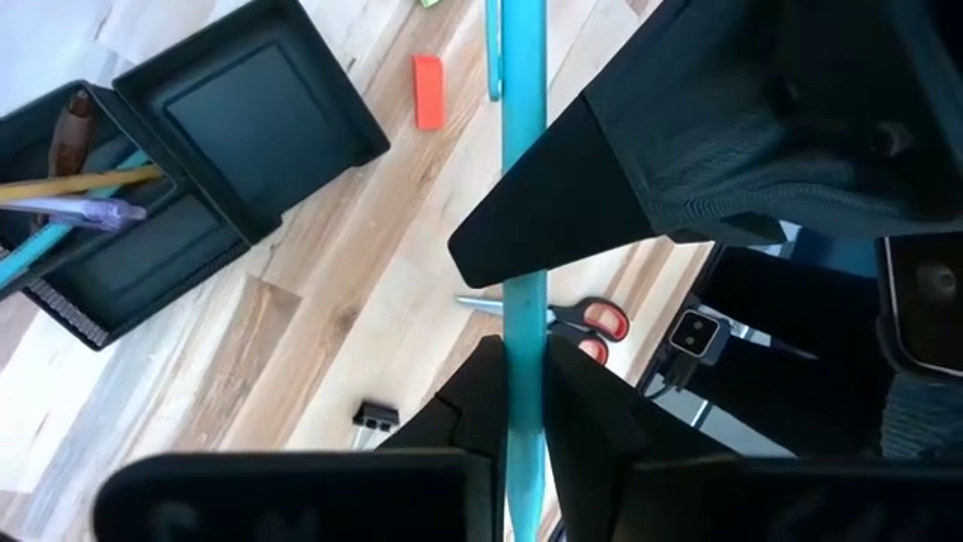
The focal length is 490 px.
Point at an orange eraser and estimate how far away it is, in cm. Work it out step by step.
Position in the image: (429, 77)
Edge pixels: (427, 55), (431, 129)
Size in pixels = √((431 − 427)² + (129 − 55)²) = 74 px
True size ≈ 5.0 cm
Distance = focal length × true size ÷ size in pixels = 490 × 5.0 ÷ 74 = 33.1 cm
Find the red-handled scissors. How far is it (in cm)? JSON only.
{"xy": [590, 321], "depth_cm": 47.9}
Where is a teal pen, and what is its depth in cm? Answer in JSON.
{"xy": [516, 62], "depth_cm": 8.4}
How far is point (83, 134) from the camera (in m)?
0.209
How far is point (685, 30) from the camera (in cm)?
7.7
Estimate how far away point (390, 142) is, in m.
0.350
